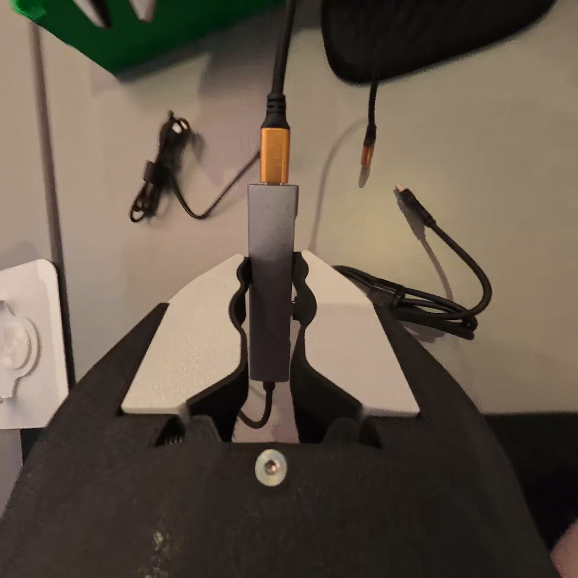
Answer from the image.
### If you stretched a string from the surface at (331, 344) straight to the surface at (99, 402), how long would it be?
The estimated distance from the surface at (99, 402) to the surface at (331, 344) is 59 millimetres.

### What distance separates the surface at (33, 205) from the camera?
The surface at (33, 205) appears at a camera distance of 372 millimetres.

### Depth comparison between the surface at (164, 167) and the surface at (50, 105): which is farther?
Between the surface at (50, 105) and the surface at (164, 167), the one that lies farther from the camera is the surface at (50, 105).

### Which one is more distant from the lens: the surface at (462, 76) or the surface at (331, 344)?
Comparing how far the surface at (462, 76) and the surface at (331, 344) are from the camera, the farther is the surface at (462, 76).

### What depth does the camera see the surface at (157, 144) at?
The camera sees the surface at (157, 144) at a depth of 318 millimetres.

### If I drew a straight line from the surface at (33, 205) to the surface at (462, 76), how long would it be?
The 3D distance between the surface at (33, 205) and the surface at (462, 76) comes to 542 millimetres.

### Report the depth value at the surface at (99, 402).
The distance between the camera and the surface at (99, 402) comes out to 62 millimetres.

